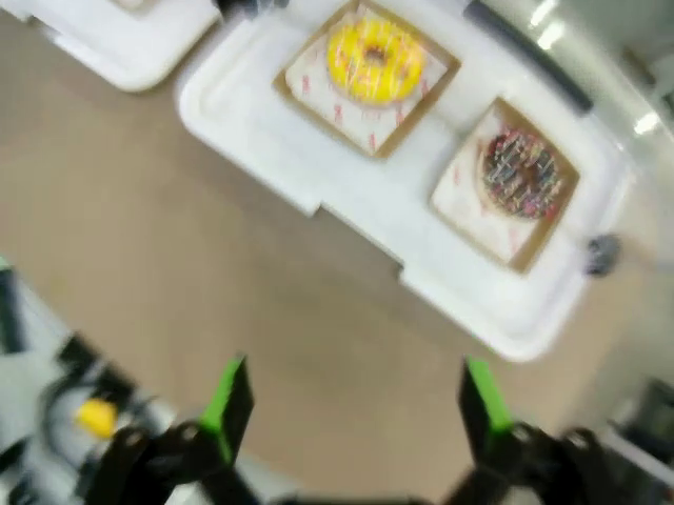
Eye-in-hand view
**Between point (388, 233) and point (619, 394), which is at greater depth?**
It's point (619, 394).

**Depth reading at point (355, 254)? A rough figure will do.**
Roughly 38cm.

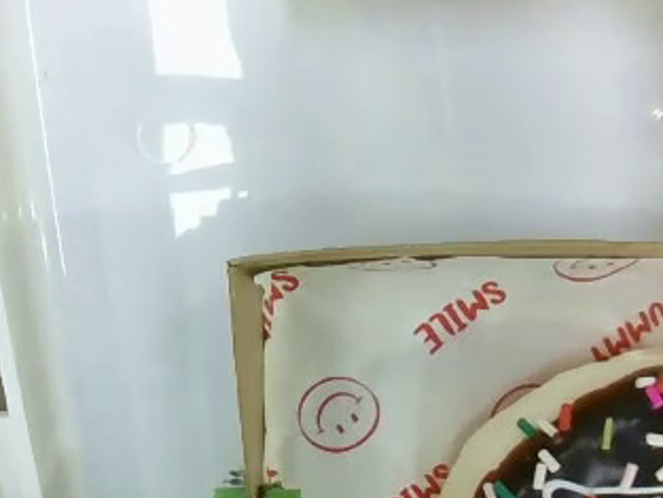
**Depth reading at point (515, 132)? A rough figure will do.**
Roughly 16cm.

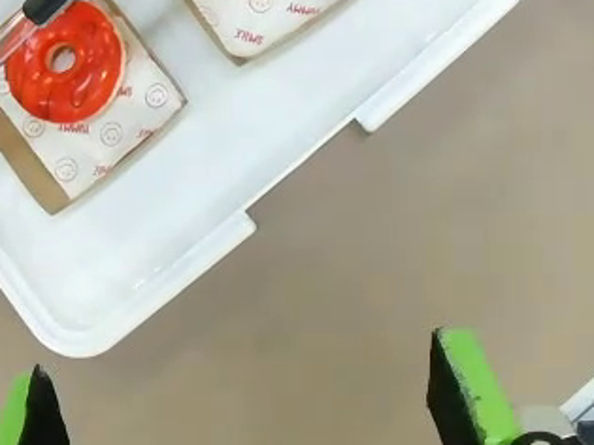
**Depth reading at point (206, 242)? A rough figure will do.**
Roughly 46cm.

